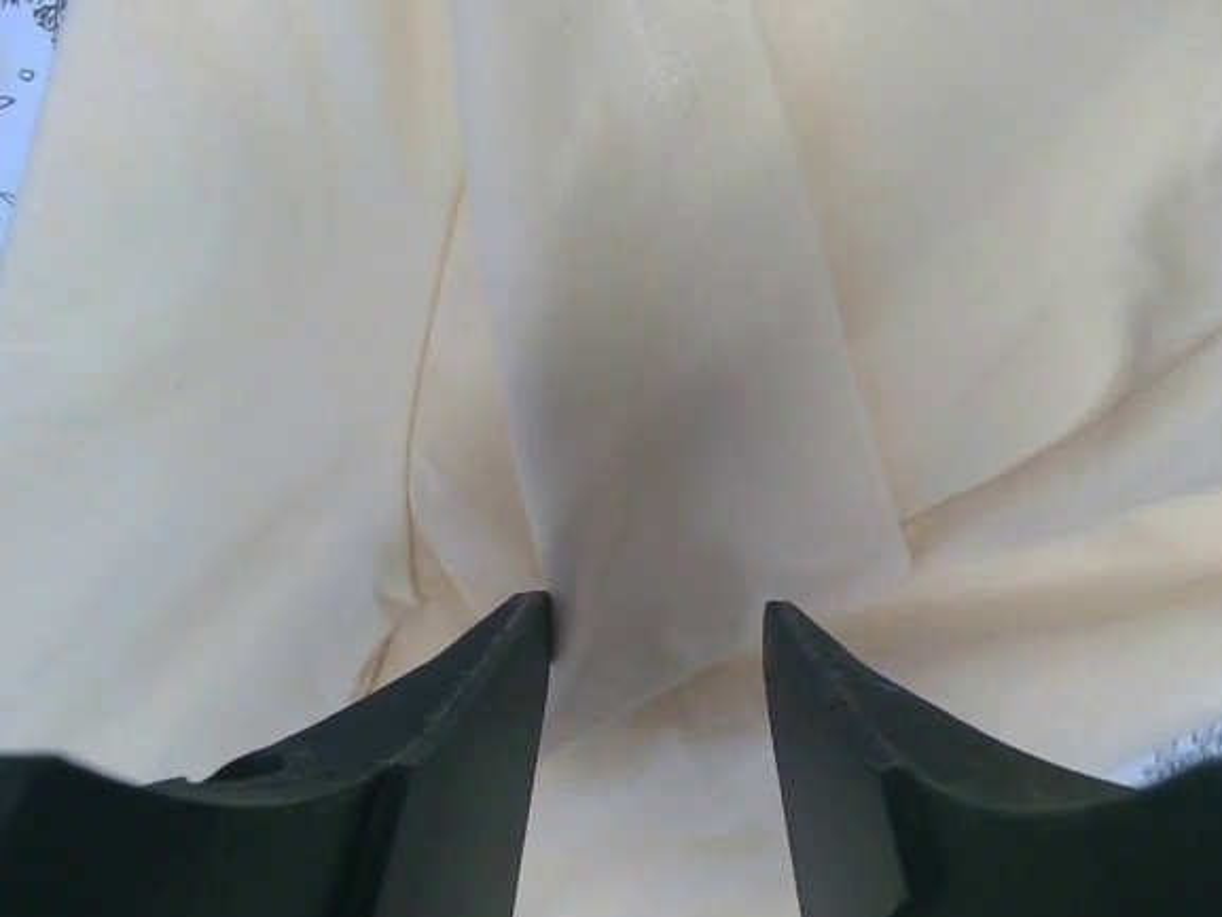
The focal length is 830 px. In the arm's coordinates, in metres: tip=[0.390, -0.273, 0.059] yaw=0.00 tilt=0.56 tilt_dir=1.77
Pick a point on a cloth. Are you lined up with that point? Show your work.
Cloth: at (920, 318)
Where the gripper would land: (664, 580)
Offset right in the image ≈ 0.045 m
Offset up in the image ≈ 0.050 m
Image right, in the arm's axes = (cos(yaw), sin(yaw)) = (cos(0.00), sin(0.00)) = (1.000, 0.000)
Image up, in the arm's axes = (-sin(yaw), cos(yaw)) = (0.000, 1.000)
Move = offset right × image right + offset up × image up = 0.045 × (1.000, 0.000) + 0.050 × (0.000, 1.000) = (0.045, 0.050) m
Goal = tip + move = (0.390, -0.273) + (0.045, 0.050) = (0.435, -0.223) m
Length of the move = √(0.045² + 0.050²) = 0.067 m
Lined up (within 0.02 m)? 0.067 ≥ 0.02, so no
